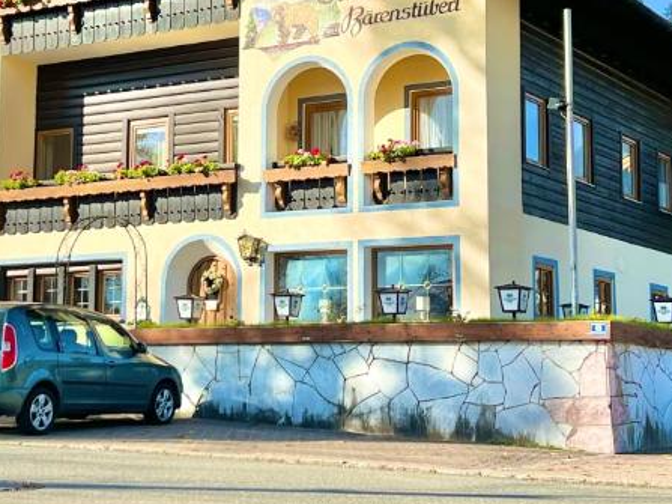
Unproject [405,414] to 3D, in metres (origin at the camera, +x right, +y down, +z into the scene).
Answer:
(0.90, 2.13, 19.59)

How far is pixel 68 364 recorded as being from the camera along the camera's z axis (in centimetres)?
1865

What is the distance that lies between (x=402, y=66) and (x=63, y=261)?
23.3 feet

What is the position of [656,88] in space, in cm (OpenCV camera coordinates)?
(655, -337, 3048)

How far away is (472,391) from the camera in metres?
19.1

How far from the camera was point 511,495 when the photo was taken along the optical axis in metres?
13.1

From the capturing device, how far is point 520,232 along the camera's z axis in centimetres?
2324

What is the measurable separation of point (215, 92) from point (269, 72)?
7.01ft

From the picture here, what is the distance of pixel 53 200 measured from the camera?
2626 cm

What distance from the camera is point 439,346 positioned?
63.9 ft

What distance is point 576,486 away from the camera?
14512 mm

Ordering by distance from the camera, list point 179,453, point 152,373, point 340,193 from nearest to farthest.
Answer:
point 179,453 < point 152,373 < point 340,193

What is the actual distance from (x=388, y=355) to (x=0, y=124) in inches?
425

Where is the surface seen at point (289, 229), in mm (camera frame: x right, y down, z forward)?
(-764, -371, 24055)

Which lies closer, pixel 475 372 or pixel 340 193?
pixel 475 372

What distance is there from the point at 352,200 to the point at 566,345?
593cm

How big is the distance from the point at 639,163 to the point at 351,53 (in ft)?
26.7

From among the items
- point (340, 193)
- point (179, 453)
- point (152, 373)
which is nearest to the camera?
point (179, 453)

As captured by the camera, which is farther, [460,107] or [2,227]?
[2,227]

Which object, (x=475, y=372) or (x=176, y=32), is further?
(x=176, y=32)

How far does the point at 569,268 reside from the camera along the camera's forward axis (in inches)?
985

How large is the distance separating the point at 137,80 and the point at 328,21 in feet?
16.2

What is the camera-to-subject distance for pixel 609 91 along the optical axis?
91.8ft
